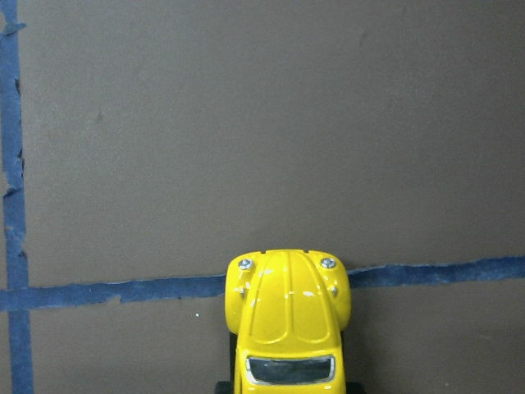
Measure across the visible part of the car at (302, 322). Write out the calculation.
True span ≈ 4.5 cm
Edges: (225, 319), (346, 325)
Apparent span = √((346 − 225)² + (325 − 319)²) = 121 px
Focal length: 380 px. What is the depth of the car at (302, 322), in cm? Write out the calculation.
Depth = focal length × true span ÷ apparent span = 380 × 4.5 ÷ 121 = 14.1 cm
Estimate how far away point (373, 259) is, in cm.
16.6
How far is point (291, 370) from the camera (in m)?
0.124
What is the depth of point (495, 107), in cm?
16.7
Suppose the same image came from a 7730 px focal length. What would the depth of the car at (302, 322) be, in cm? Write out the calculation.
Depth = focal length × true span ÷ apparent span = 7730 × 4.5 ÷ 121 = 287.5 cm
